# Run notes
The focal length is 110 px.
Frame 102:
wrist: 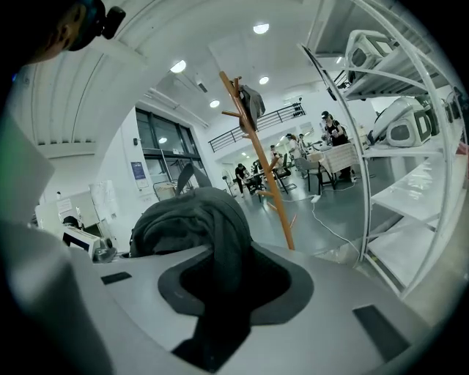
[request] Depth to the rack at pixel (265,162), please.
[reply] 1.5 ft
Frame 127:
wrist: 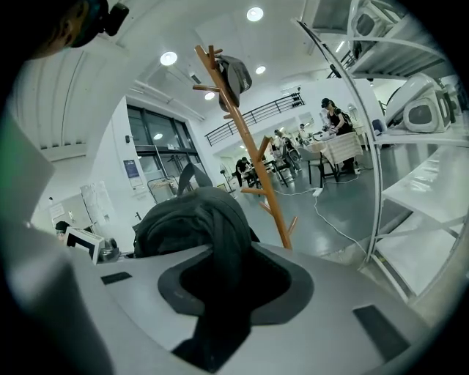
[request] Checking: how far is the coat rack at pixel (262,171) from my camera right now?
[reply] 1.1 ft
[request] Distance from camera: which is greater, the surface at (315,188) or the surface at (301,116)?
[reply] the surface at (301,116)
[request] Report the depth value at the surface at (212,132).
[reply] 19.2 ft
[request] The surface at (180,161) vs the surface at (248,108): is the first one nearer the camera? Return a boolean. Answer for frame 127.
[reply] true
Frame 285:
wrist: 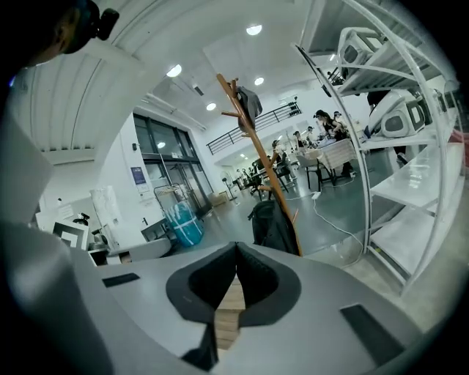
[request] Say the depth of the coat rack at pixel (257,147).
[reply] 1.6 ft
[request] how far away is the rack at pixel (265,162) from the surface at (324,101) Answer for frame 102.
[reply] 20.8 ft
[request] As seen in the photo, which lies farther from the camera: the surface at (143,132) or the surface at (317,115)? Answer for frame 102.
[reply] the surface at (317,115)
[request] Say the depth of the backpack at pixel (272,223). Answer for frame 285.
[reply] 1.5 ft
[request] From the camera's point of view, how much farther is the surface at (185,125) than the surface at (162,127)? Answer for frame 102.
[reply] 3.9 ft
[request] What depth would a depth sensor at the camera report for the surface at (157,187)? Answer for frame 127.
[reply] 8.7 ft
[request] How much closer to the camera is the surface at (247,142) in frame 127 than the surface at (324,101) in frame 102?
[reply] 10.4 ft
